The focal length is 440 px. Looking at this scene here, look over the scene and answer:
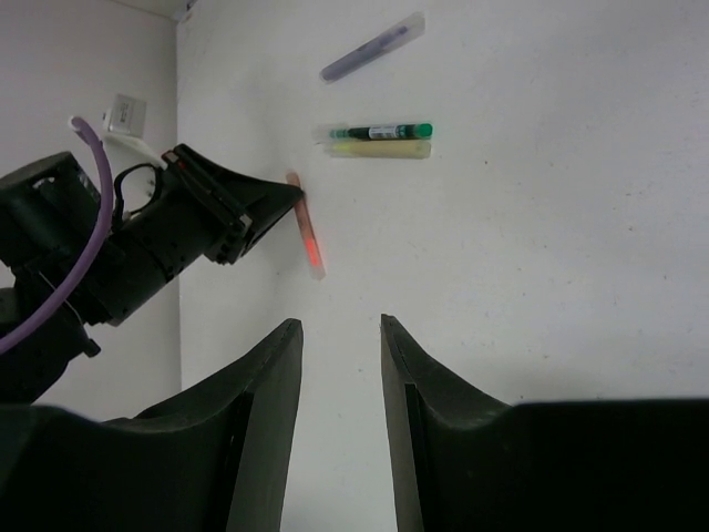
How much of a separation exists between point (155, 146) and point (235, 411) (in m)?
0.777

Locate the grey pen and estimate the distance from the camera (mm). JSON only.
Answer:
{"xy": [376, 47], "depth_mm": 343}

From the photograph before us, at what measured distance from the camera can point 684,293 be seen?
0.202 meters

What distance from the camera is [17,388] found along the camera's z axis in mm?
276

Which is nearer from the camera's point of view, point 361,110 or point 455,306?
point 455,306

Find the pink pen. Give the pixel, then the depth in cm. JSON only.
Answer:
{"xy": [307, 232], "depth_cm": 43.3}

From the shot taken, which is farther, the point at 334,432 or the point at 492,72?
the point at 334,432

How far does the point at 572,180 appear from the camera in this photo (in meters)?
0.240

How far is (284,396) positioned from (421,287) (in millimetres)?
227

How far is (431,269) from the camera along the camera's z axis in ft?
1.040

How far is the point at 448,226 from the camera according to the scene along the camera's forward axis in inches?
11.99

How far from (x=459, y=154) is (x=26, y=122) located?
2.161 ft

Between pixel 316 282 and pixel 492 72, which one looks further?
pixel 316 282

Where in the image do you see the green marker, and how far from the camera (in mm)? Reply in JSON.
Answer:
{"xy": [382, 132], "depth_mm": 337}

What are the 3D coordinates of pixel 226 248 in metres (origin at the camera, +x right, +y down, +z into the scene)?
(-0.114, -0.018, 0.386)

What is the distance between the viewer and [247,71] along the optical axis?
0.525 metres

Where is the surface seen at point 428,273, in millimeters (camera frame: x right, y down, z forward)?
(52, 3, 320)

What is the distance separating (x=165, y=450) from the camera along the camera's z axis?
4.5 cm

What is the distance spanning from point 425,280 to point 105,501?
29.2 centimetres

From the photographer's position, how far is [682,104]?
20.1 cm
